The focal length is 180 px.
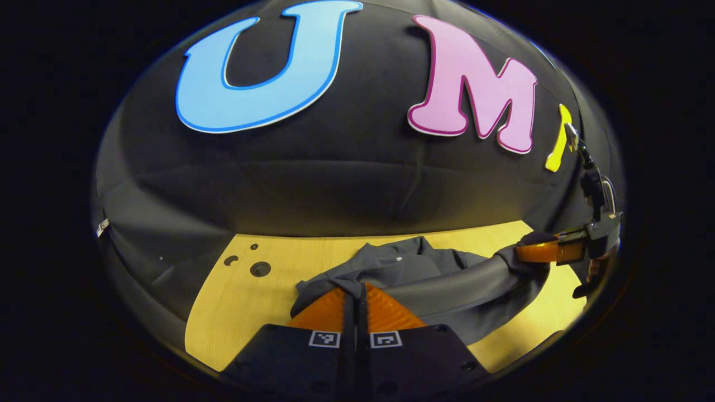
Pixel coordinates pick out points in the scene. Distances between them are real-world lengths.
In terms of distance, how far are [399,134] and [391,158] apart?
0.05m

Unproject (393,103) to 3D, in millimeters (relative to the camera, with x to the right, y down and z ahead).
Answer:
(53, -169, 219)

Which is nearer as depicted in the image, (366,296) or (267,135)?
(366,296)

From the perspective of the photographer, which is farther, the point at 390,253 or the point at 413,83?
the point at 390,253

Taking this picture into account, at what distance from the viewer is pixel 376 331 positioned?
69 millimetres

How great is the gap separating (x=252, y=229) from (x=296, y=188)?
0.22m

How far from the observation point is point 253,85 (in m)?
0.16

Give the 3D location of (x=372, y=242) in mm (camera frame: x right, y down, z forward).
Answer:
(42, 115, 465)

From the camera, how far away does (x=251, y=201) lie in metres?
0.32

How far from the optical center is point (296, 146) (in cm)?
25.1

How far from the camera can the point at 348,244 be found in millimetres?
468

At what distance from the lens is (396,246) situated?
1.460ft

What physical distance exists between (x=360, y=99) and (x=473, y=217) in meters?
0.46

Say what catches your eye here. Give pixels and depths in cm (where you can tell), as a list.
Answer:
- wooden table (252, 301): 27.8 cm
- dark grey garment (446, 280)

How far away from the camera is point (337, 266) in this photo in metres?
0.39

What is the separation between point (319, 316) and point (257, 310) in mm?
307

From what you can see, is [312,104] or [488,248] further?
[488,248]

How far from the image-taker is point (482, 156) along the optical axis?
29.0 centimetres
